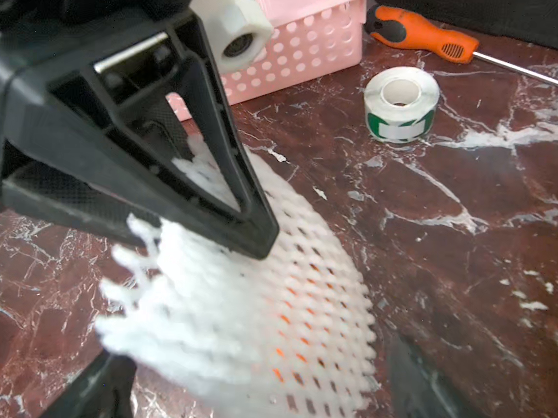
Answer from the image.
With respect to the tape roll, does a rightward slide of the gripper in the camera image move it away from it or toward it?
toward it
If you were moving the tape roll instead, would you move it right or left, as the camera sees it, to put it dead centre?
left
